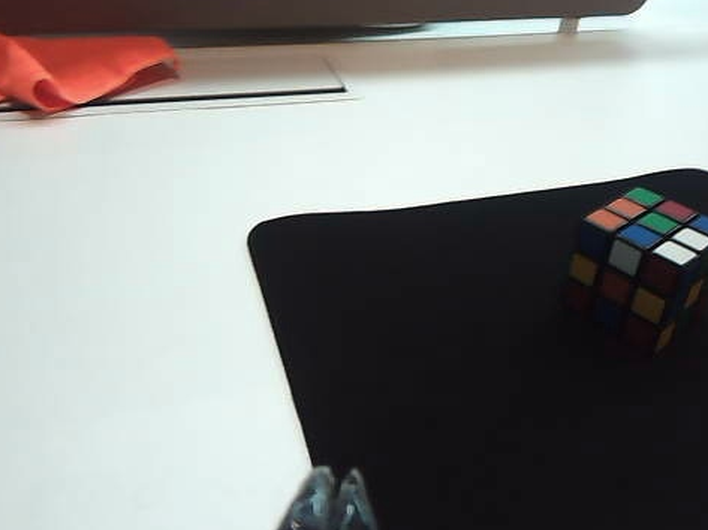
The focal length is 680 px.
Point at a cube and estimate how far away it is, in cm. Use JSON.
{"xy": [647, 256], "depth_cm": 33.4}
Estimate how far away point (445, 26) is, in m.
0.836
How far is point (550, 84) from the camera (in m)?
0.689
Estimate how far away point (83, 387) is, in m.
0.317
